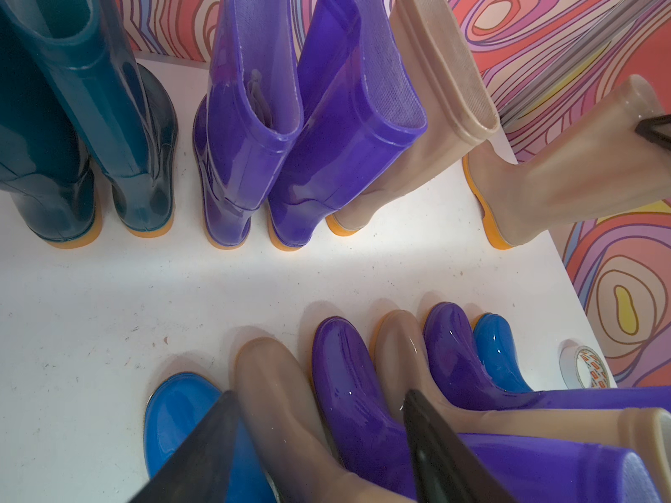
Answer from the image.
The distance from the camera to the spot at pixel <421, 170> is 283 millimetres.
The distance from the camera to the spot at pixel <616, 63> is 618 millimetres.
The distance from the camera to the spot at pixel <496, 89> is 729 millimetres.
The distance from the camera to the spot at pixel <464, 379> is 384 millimetres.
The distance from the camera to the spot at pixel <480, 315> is 515 millimetres.
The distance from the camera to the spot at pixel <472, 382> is 378 millimetres.
